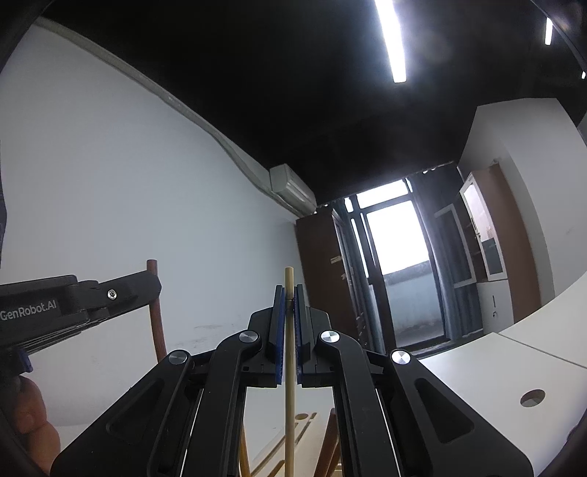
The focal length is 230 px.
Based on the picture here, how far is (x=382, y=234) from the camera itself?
290.8 centimetres

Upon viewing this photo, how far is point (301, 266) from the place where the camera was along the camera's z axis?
2.186 meters

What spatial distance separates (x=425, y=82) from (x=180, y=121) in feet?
6.448

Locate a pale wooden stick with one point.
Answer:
(289,367)

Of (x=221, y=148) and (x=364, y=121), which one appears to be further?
(x=364, y=121)

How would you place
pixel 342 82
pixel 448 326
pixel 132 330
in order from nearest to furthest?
pixel 132 330 < pixel 342 82 < pixel 448 326

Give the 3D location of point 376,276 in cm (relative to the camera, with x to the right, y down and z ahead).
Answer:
(108.9, 47.9, 280.6)

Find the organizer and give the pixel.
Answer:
[310, 444]

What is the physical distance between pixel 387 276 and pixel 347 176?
55.20 inches

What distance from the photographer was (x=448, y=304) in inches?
84.63

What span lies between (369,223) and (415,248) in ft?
2.417

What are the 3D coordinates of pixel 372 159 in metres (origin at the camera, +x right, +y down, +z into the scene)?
(0.894, -0.927, 2.351)

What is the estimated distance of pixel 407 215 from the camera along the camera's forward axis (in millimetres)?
2780

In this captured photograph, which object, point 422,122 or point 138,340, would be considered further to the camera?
point 422,122

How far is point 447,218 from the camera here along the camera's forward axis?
2.310 metres

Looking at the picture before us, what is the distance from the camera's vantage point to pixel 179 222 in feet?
3.143

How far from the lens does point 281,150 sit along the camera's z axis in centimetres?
202.3

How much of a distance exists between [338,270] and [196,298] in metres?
1.388

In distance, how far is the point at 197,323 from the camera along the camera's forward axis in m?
0.879
